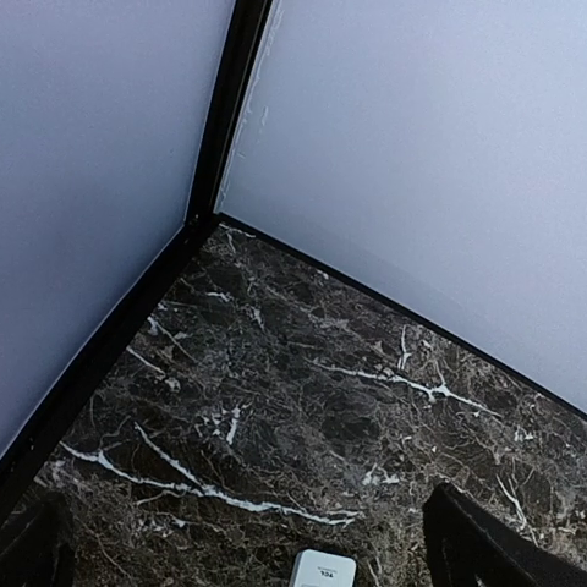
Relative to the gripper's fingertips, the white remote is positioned 0.063 meters to the right, 0.253 meters down and 0.121 meters forward.
